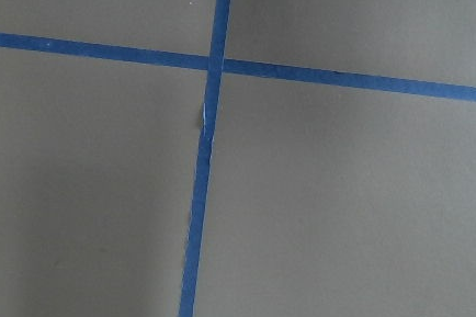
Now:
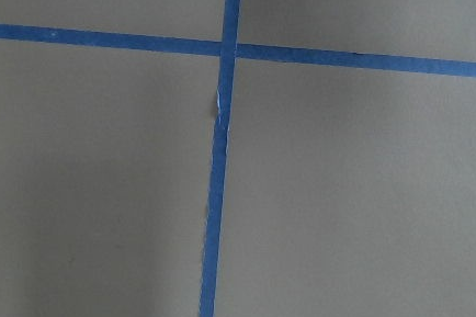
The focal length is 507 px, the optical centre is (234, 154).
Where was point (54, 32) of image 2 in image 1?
[49, 42]
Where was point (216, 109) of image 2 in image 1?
[202, 120]
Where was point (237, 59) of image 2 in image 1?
[223, 74]
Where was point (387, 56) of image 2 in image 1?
[367, 76]
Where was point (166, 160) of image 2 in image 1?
[152, 168]
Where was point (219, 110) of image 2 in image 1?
[205, 121]
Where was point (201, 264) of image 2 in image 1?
[182, 270]
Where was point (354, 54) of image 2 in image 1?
[335, 72]
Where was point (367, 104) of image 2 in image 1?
[347, 121]
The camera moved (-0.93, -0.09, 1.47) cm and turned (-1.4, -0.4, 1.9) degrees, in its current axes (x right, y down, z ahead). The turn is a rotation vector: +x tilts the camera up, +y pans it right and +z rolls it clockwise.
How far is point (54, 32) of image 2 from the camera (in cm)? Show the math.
Match in image 1: (49, 42)
Lens distortion: small
Without the rotation = (49, 42) rotated by (1.4, 0.4, -1.9) degrees = (48, 35)
Shift in x = 48 - 54 = -6 px, too small to triangulate
Estimated depth ~ 34.1 cm
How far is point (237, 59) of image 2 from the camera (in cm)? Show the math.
Match in image 1: (223, 74)
Lens distortion: small
Without the rotation = (223, 74) rotated by (1.4, 0.4, -1.9) degrees = (224, 62)
Shift in x = 224 - 237 = -13 px
Pixels from centre = 224 - 234 = -10 px
Depth = (focal length * move right - pixels from centre * move ahead) / shift = (507 * (-0.93) - (-10) * 1.47) / (-13) = (-471.51 - (-14.7)) / (-13) = -456.81 / (-13) = 35.1 cm
